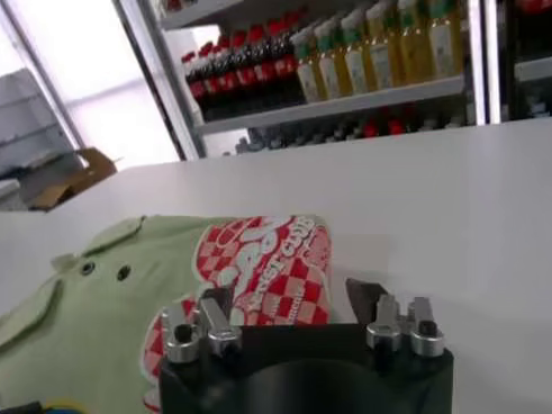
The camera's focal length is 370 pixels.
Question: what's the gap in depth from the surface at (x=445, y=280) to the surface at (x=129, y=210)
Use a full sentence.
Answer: Behind the surface at (x=445, y=280), at a greater camera distance, sits the surface at (x=129, y=210), by 322 mm.

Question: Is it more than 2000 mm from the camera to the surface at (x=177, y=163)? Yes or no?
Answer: no

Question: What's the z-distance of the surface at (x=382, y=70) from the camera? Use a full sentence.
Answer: The distance from the camera to the surface at (x=382, y=70) is 955 mm.

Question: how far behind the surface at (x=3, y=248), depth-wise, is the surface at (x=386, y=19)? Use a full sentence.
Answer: How much farther the surface at (x=386, y=19) is than the surface at (x=3, y=248) from the camera: 317 mm.

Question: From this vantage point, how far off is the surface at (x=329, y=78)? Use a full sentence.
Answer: The depth at the surface at (x=329, y=78) is 1032 mm.

